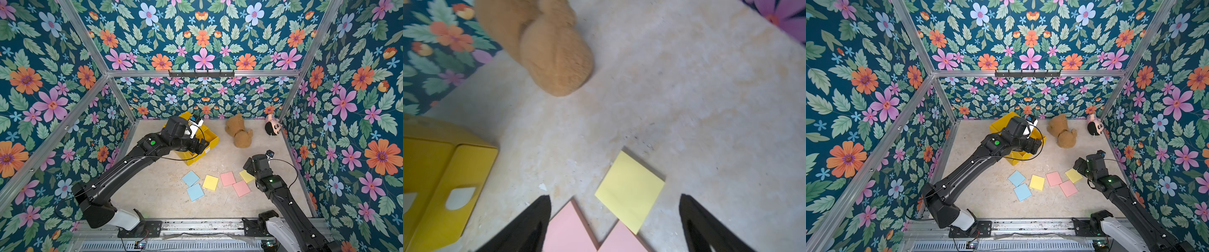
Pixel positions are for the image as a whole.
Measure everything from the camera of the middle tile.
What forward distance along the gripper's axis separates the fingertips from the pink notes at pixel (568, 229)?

69 mm.

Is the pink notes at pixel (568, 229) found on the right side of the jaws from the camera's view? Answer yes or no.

No.

